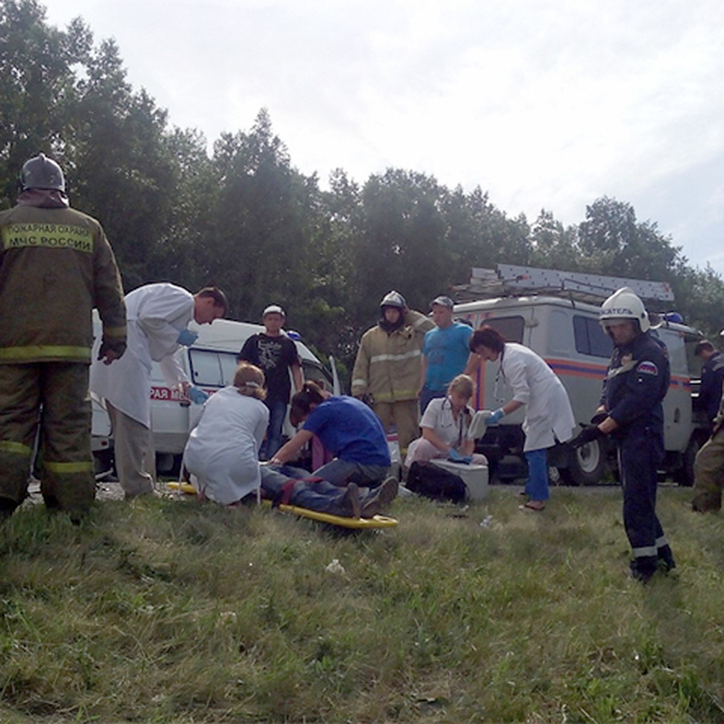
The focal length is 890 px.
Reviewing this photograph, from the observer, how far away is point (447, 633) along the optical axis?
396cm

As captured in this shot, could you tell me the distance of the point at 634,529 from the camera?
17.1ft

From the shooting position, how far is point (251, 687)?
3195 millimetres

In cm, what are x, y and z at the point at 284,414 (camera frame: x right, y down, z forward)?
(-77, 52, 884)

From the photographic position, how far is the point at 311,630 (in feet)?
12.3

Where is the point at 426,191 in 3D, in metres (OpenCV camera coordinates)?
(2.40, -6.37, 33.28)

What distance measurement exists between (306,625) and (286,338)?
5.13m

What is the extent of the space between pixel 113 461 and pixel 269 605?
5676 millimetres

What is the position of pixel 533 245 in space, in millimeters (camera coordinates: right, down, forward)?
(7816, -5307, 40719)

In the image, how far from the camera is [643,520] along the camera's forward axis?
520 cm

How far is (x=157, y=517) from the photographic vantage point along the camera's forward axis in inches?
196

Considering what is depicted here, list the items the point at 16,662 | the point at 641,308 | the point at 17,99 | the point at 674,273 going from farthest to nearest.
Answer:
the point at 674,273
the point at 17,99
the point at 641,308
the point at 16,662

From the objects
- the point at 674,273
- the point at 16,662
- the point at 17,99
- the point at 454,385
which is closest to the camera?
the point at 16,662

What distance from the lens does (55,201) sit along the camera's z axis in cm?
477

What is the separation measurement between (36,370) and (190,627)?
71.1 inches

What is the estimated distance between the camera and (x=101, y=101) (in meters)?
23.9

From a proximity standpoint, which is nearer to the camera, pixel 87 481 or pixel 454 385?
pixel 87 481

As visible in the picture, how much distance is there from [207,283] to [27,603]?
2337 centimetres

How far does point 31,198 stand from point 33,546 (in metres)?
1.88

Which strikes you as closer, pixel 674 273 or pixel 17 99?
pixel 17 99

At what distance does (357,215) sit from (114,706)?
30672mm

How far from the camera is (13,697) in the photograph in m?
2.94

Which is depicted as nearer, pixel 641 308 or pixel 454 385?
pixel 641 308
